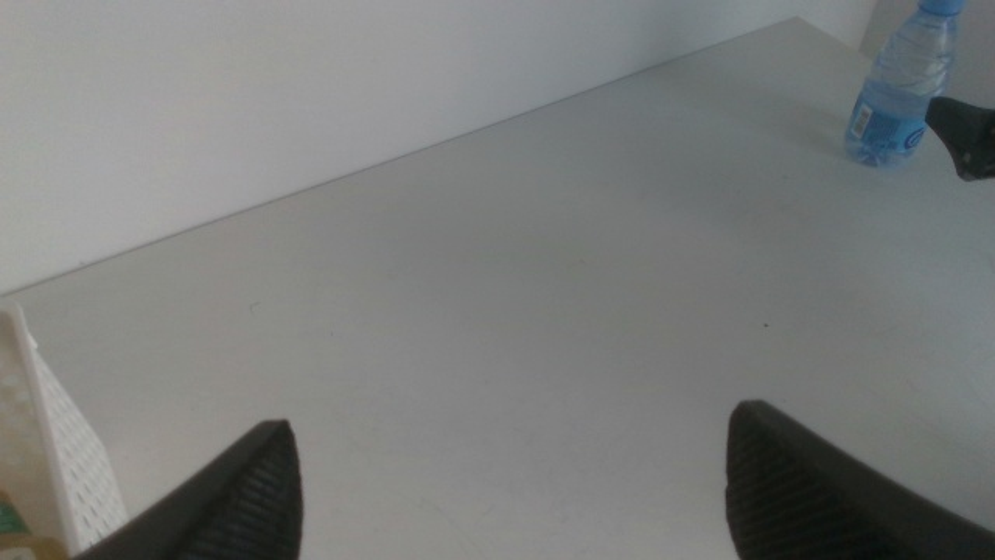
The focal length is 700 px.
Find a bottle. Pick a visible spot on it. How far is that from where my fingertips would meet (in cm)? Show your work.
Where the fingertips would meet: pixel (521, 463), depth ≈ 11.9 cm
Bottle: pixel (907, 80), depth ≈ 60.6 cm
Forward = object depth - fingertip depth = 60.6 - 11.9 = 48.7 cm
Right of the fingertips ≈ 34.7 cm
Down from the fingertips ≈ -20.3 cm
Total distance = √(forward² + right² + down²) = √(48.7² + 34.7² + (-20.3)²) = 63.1 cm
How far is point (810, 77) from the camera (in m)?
0.780
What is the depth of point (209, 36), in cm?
54.7
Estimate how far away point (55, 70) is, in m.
0.511
